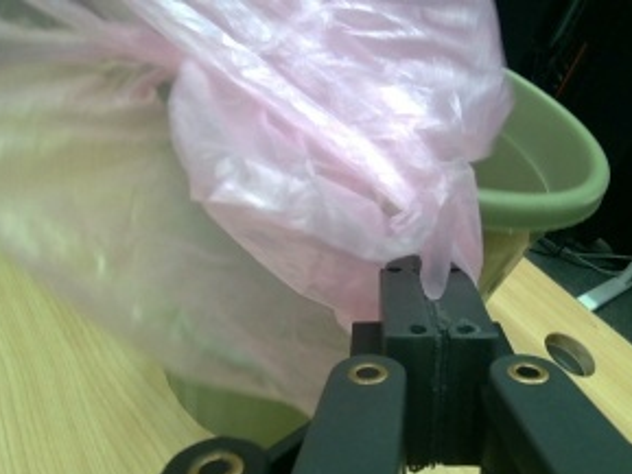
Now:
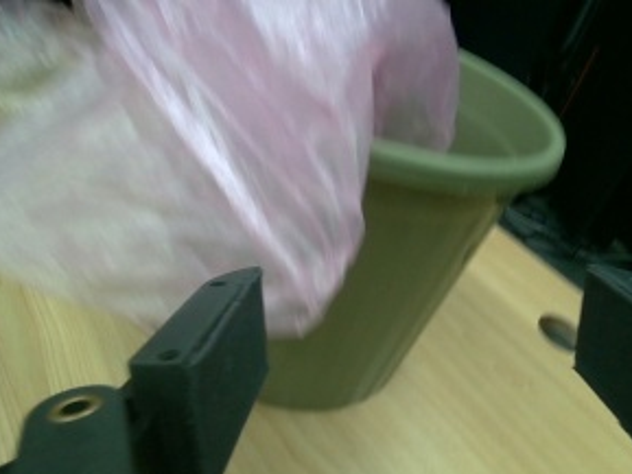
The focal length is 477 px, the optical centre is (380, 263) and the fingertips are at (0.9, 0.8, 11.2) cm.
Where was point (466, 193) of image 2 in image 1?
[508, 236]
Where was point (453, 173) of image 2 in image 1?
[498, 216]
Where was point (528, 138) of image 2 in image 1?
[568, 167]
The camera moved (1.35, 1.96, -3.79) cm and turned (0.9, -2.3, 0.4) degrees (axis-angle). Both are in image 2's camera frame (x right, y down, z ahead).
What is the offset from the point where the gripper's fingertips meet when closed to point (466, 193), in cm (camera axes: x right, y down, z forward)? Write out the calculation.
Match in image 1: (508, 236)
Lens distortion: small
Corrected for the turn = (508, 236) rotated by (-0.9, 2.3, -0.4) degrees = (528, 242)
Shift in x = 528 - 466 = 62 px
Pixels from centre = 528 - 380 = 148 px
Depth = (focal length · move right - pixels from centre · move ahead) / shift = (477 · 1.35 - 148 · (-3.79)) / 62 = (643.95 - (-560.92)) / 62 = 1204.87 / 62 = 19.4 cm
Right of the camera = (x - centre x) · depth / focal length = (466 - 380) · 19.4 / 477 = 3.5 cm
Down from the camera = (y - centre y) · depth / focal length = (193 - 263) · 19.4 / 477 = -2.8 cm
From the fingertips = (right, down, depth) - fingertips = (3.5, -2.8, 19.4) - (0.9, 0.8, 11.2) = (2.6, -3.6, 8.2) cm
Would closing now pinch that exact spot? no
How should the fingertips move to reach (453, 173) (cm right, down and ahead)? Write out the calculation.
Match in image 1: (498, 216)
Lens distortion: small
Corrected for the turn = (498, 216) rotated by (-0.9, 2.3, -0.4) degrees = (518, 222)
Shift in x = 518 - 453 = 65 px
Pixels from centre = 518 - 380 = 138 px
Depth = (focal length · move right - pixels from centre · move ahead) / shift = (477 · 1.35 - 138 · (-3.79)) / 65 = (643.95 - (-523.02)) / 65 = 1166.97 / 65 = 18.0 cm
Right of the camera = (x - centre x) · depth / focal length = (453 - 380) · 18.0 / 477 = 2.8 cm
Down from the camera = (y - centre y) · depth / focal length = (173 - 263) · 18.0 / 477 = -3.4 cm
From the fingertips = (right, down, depth) - fingertips = (2.8, -3.4, 18.0) - (0.9, 0.8, 11.2) = (1.9, -4.2, 6.8) cm
Would closing now pinch that exact spot? no
